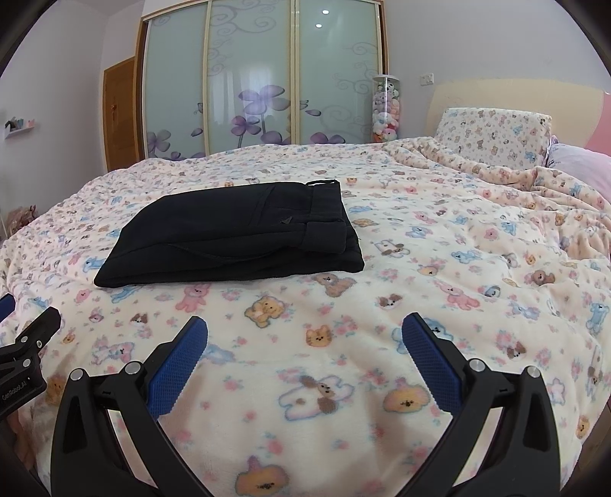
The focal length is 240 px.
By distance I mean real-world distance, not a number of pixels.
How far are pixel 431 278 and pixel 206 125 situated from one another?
7.485 feet

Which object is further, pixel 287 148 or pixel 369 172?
pixel 287 148

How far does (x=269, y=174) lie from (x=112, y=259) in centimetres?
52.8

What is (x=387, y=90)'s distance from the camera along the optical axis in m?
1.591

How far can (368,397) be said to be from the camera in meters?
0.113

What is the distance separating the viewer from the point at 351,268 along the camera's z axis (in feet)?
0.800

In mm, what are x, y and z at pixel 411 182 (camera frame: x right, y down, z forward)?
(258, -162, 524)

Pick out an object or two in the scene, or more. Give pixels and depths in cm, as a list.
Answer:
- bear-print pillow (492, 133): 61.8 cm

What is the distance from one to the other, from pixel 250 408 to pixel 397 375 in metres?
0.090

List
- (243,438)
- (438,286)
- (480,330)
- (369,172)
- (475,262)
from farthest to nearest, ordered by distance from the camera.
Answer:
(369,172)
(475,262)
(438,286)
(480,330)
(243,438)

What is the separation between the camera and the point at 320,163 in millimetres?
787

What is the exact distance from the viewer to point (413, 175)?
625 mm

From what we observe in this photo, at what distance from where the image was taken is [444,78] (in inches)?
40.90

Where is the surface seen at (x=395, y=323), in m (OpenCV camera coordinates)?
(0.070, 0.058, 0.170)

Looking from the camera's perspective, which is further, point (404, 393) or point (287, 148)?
point (287, 148)

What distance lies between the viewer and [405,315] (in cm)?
17.5

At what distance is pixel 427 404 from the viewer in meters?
0.100

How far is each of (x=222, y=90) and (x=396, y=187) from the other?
80.14 inches
